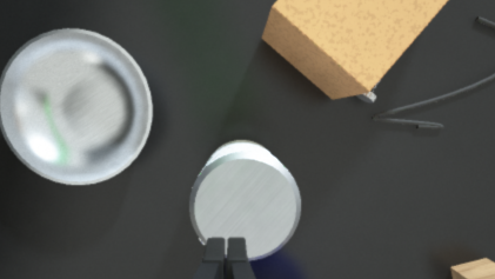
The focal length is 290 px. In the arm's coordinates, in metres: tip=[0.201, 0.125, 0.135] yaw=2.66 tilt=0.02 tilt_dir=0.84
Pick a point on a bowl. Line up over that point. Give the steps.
Bowl: at (74, 106)
Going straight down, the gripper lands at: (229, 211)
Offset right in the image ≈ -0.153 m
Offset up in the image ≈ 0.072 m
Image right, in the arm's axes = (cos(yaw), sin(yaw)) = (cos(2.66), sin(2.66)) = (-0.886, 0.463)
Image up, in the arm's axes = (-sin(yaw), cos(yaw)) = (-0.463, -0.886)
Move = offset right × image right + offset up × image up = -0.153 × (-0.886, 0.463) + 0.072 × (-0.463, -0.886) = (0.102, -0.135) m
Target = tip + move = (0.201, 0.125) + (0.102, -0.135) = (0.303, -0.010) m
Length of the move = √(0.102² + (-0.135)²) = 0.169 m
Already lined up (within 0.02 m)? 0.169 ≥ 0.02, so no
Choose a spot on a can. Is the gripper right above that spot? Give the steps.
Can: at (246, 199)
Going straight down, the gripper lands at: (229, 211)
Offset right in the image ≈ 0.011 m
Offset up in the image ≈ 0.008 m
Image right, in the arm's axes = (cos(yaw), sin(yaw)) = (cos(2.66), sin(2.66)) = (-0.886, 0.463)
Image up, in the arm's axes = (-sin(yaw), cos(yaw)) = (-0.463, -0.886)
Move = offset right × image right + offset up × image up = 0.011 × (-0.886, 0.463) + 0.008 × (-0.463, -0.886) = (-0.013, -0.002) m
Target = tip + move = (0.201, 0.125) + (-0.013, -0.002) = (0.188, 0.123) m
Length of the move = √((-0.013)² + (-0.002)²) = 0.013 m
Lined up (within 0.02 m)? 0.013 < 0.02, so yes
